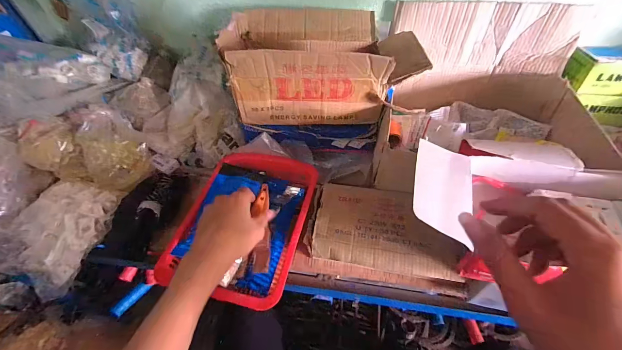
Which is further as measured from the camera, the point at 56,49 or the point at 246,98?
the point at 56,49

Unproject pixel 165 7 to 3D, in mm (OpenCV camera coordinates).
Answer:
(-326, -377, 649)

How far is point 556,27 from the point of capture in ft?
1.729

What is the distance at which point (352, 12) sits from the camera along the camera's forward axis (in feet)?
1.881

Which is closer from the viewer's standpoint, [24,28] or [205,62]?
[205,62]

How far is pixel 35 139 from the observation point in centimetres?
55.4

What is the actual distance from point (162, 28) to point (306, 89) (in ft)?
1.374

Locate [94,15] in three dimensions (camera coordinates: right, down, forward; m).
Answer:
(-0.448, -0.331, 0.599)

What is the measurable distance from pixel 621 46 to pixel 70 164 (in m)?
1.118

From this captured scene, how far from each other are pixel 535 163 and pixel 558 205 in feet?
0.830

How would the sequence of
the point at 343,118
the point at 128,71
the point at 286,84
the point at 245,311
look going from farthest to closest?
the point at 245,311
the point at 128,71
the point at 343,118
the point at 286,84

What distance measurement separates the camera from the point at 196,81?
59.6 cm

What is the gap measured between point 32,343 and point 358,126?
1413mm

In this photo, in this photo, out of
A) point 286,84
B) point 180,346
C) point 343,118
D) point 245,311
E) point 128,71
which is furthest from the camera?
point 245,311

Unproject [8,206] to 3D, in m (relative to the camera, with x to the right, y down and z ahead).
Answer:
(-0.561, 0.059, 0.536)

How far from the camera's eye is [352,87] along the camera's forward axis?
51.3cm

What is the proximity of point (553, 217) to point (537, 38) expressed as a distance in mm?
513

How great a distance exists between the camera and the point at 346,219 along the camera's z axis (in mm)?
489

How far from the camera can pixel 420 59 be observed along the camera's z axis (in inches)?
19.51

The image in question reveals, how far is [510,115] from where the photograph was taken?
0.619 m

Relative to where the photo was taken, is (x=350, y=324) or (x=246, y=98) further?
(x=350, y=324)

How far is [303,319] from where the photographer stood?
0.846 meters

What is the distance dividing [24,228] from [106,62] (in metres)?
0.376
